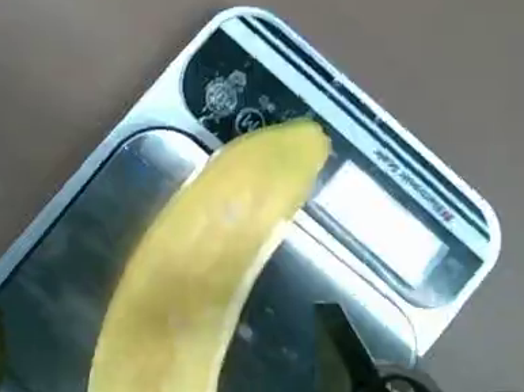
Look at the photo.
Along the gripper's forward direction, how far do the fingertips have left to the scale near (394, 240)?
About 4.6 centimetres
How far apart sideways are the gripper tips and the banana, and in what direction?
Right by 0.9 centimetres
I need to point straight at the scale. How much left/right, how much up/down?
Right by 8.6 centimetres, then up by 0.5 centimetres
